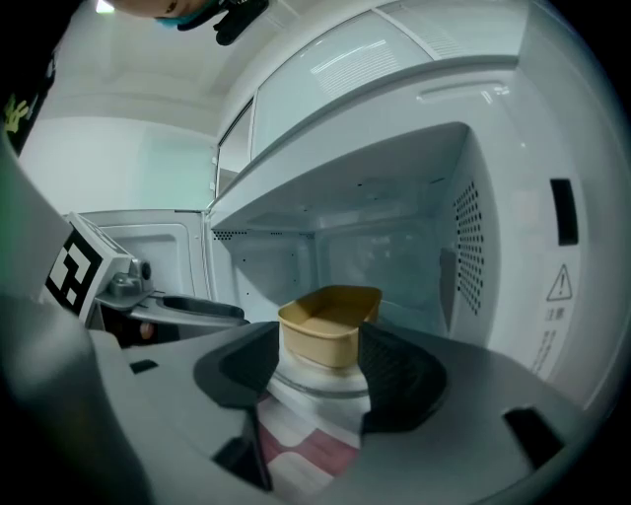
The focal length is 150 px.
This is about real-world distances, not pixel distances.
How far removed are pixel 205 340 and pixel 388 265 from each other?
333mm

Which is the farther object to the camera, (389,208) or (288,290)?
(288,290)

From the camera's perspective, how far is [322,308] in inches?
10.62

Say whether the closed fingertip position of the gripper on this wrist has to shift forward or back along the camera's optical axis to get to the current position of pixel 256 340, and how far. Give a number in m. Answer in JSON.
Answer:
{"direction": "back", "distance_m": 0.039}

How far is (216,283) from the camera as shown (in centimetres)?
21.0

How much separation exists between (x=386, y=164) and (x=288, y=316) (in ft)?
0.701

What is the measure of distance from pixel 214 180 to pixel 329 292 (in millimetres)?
2015

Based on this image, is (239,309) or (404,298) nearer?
(239,309)

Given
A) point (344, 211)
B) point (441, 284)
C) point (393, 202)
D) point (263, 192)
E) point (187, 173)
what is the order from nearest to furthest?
1. point (263, 192)
2. point (441, 284)
3. point (393, 202)
4. point (344, 211)
5. point (187, 173)

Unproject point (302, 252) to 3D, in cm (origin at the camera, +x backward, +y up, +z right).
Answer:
(-38.7, -0.6, -3.1)

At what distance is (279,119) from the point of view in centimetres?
68.8

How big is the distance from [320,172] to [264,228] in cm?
21.7

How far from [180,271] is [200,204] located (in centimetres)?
175.5

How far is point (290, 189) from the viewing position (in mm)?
101

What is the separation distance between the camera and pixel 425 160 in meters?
0.060

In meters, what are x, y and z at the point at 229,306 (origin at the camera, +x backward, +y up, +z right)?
(-0.164, -0.069, -0.105)

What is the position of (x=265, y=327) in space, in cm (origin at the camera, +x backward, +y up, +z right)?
(-8.4, -4.8, -3.0)

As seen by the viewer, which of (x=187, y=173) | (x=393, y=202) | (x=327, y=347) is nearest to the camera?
(x=327, y=347)

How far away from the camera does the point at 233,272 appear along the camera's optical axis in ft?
0.787

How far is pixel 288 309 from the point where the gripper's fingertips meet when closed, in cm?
11.5

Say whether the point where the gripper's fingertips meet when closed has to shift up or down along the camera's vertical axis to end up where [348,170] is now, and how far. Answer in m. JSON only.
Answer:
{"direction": "up", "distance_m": 0.098}

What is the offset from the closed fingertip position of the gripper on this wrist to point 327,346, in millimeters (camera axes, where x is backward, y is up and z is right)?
(-34, -48, 22)

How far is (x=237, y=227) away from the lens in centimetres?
22.3

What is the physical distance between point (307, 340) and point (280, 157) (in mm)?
177

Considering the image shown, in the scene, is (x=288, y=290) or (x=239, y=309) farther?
(x=288, y=290)

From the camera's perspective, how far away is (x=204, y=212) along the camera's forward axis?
203 mm

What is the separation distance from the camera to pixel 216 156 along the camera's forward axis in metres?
1.542
